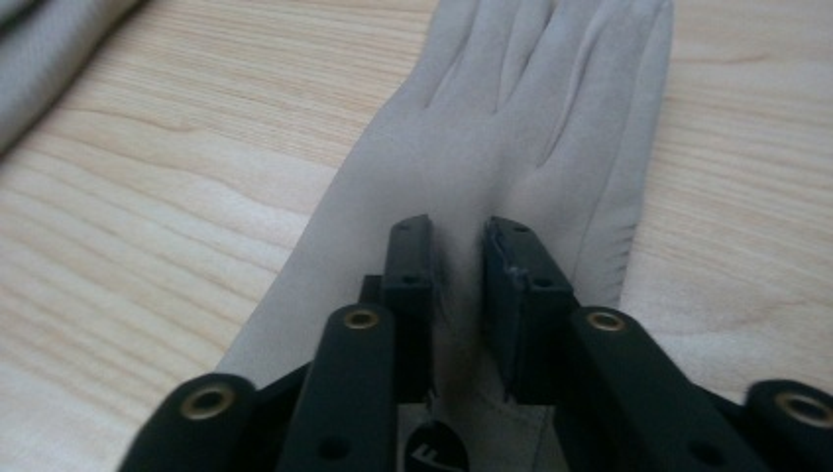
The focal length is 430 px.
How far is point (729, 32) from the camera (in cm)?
16.1
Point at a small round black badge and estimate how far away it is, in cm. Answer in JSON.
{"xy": [435, 449], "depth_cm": 8.2}
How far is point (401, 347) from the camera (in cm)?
7.6
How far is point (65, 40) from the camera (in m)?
0.16
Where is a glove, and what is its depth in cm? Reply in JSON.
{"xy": [509, 132], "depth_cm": 12.4}
